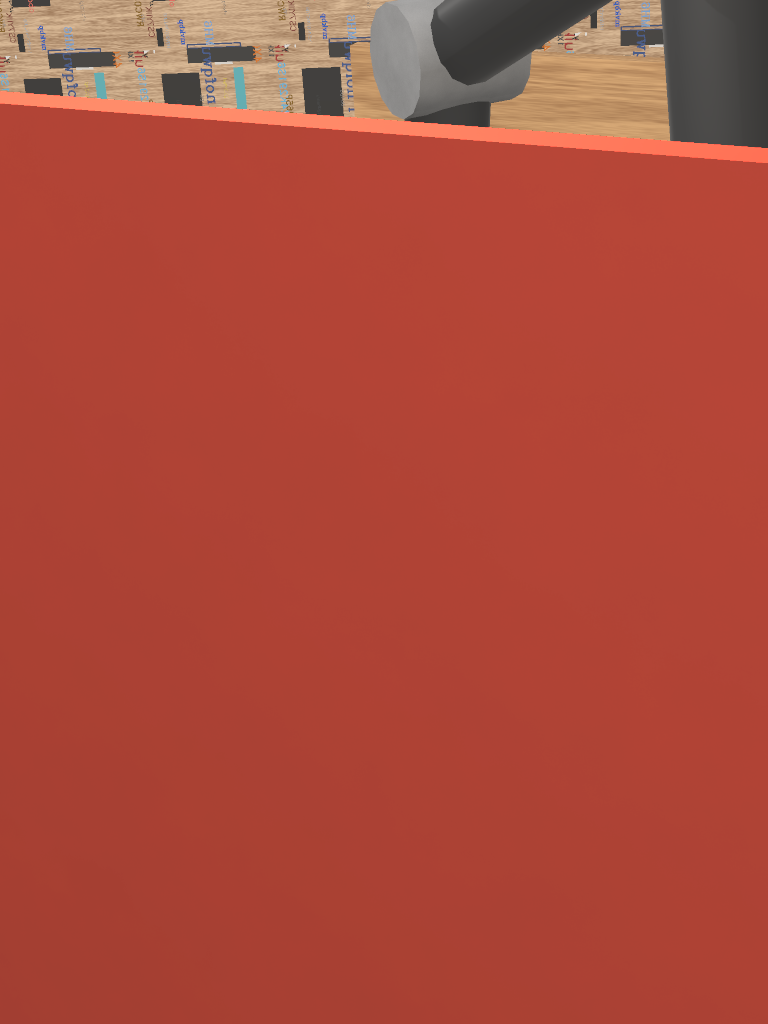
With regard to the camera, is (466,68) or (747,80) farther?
(466,68)

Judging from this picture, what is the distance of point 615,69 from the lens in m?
2.003

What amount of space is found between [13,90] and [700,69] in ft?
12.235

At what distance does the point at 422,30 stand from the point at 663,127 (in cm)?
52.9

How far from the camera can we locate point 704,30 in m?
1.216

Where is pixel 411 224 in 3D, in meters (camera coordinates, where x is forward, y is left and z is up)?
(0.812, -0.012, 0.123)

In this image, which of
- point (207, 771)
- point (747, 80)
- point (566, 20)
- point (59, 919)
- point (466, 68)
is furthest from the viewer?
point (466, 68)

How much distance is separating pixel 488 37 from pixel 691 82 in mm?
283

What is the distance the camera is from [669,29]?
4.058 ft

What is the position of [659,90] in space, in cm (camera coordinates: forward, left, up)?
(198.8, -28.9, 44.3)

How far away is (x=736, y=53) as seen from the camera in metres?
1.218

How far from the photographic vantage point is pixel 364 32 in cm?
453.8

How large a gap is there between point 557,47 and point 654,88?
102.37 inches

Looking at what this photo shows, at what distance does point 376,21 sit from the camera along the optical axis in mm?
1598

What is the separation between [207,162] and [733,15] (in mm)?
497

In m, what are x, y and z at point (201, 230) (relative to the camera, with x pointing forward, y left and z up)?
(0.868, 0.084, 0.129)

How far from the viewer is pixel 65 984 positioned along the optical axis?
3.804ft

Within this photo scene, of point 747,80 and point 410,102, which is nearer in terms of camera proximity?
point 747,80

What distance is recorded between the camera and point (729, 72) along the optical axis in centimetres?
122.2

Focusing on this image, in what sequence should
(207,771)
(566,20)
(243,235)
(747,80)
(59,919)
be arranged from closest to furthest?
(243,235), (207,771), (59,919), (747,80), (566,20)

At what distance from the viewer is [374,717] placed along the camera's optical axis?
94.2 centimetres

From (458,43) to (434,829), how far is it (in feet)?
2.538
